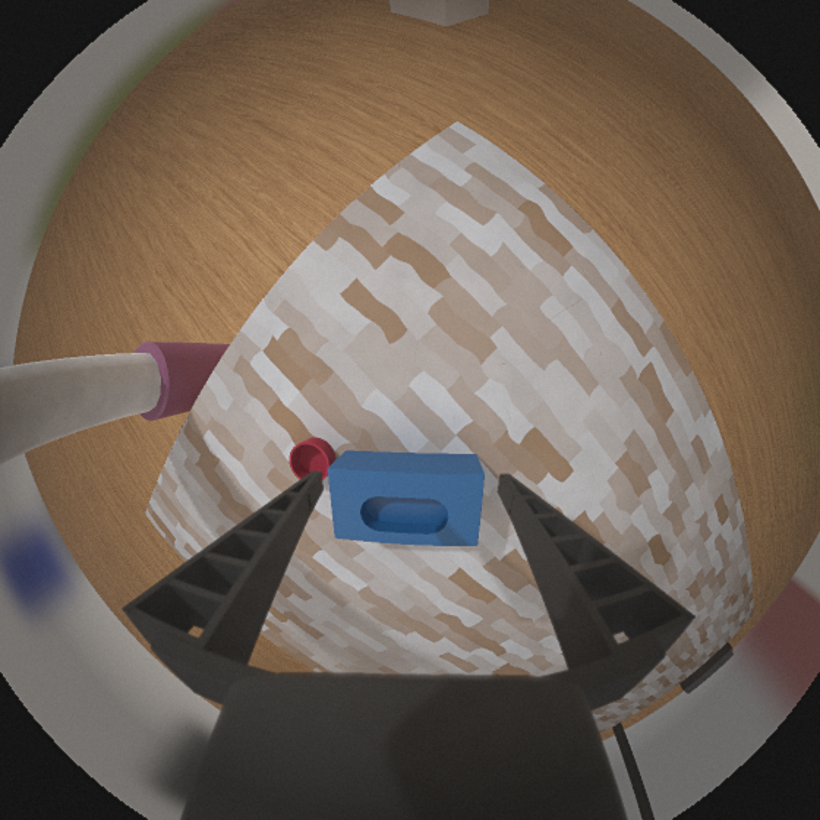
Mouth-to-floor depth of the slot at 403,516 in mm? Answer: 16
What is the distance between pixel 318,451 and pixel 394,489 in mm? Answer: 87
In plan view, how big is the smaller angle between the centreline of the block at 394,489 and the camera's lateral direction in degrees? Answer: 0
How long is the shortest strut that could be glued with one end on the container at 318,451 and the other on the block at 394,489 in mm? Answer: 10
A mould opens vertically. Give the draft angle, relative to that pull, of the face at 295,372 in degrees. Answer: 90
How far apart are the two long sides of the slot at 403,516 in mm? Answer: 30
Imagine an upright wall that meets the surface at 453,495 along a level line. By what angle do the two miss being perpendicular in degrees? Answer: 0
